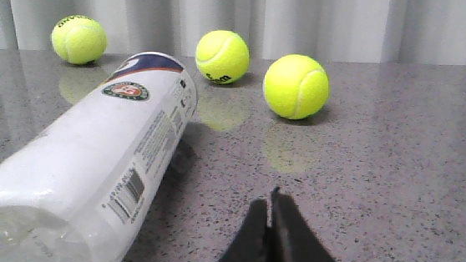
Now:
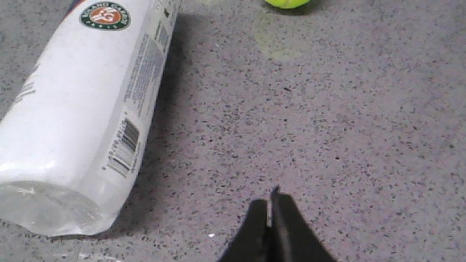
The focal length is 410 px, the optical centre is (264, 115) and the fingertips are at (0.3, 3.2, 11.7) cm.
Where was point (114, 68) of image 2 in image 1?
[129, 125]
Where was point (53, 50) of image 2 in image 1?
[72, 110]
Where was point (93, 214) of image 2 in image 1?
out of view
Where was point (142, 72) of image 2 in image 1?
[154, 137]
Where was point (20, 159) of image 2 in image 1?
[18, 184]
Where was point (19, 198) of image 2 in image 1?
[2, 243]
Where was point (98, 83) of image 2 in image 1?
[111, 133]
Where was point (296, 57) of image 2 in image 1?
[305, 156]
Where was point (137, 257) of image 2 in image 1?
out of view
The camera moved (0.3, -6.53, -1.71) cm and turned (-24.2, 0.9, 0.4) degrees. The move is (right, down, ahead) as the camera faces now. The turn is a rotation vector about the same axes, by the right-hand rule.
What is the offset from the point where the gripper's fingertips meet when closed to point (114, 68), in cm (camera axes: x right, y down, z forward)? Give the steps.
Same point in image 1: (129, 125)
Lens distortion: small
Without the rotation = (129, 125) rotated by (24.2, -0.9, -0.4) degrees = (109, -57)
Disparity in y = -57 - 68 = -125 px
Pixels from centre = -57 - 115 = -172 px
Depth = (focal length * move down - pixels from centre * move ahead) / disparity = (410 * (-6.53) - (-172) * (-1.71)) / (-125) = (-2677.3 - 294.12) / (-125) = -2971.42 / (-125) = 23.8 cm
Right of the camera = (x - centre x) * depth / focal length = (114 - 264) * 23.8 / 410 = -8.7 cm
Down from the camera = (y - centre y) * depth / focal length = (68 - 115) * 23.8 / 410 = -2.7 cm
From the fingertips = (right, down, depth) - fingertips = (-8.7, -2.7, 23.8) - (0.3, 3.2, 11.7) = (-9.0, -5.9, 12.1) cm
If I closed now, would that point be between the fingertips? no
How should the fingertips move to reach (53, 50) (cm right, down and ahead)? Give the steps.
Same point in image 1: (72, 110)
Lens distortion: small
Without the rotation = (72, 110) rotated by (24.2, -0.9, -0.4) degrees = (43, -75)
Disparity in y = -75 - 50 = -125 px
Pixels from centre = -75 - 115 = -190 px
Depth = (focal length * move down - pixels from centre * move ahead) / disparity = (410 * (-6.53) - (-190) * (-1.71)) / (-125) = (-2677.3 - 324.9) / (-125) = -3002.2 / (-125) = 24.0 cm
Right of the camera: about -12.2 cm
Down from the camera: about -3.8 cm
From the fingertips = (right, down, depth) - fingertips = (-12.2, -3.8, 24.0) - (0.3, 3.2, 11.7) = (-12.5, -7.0, 12.3) cm
If I closed now, would that point be between the fingertips? no
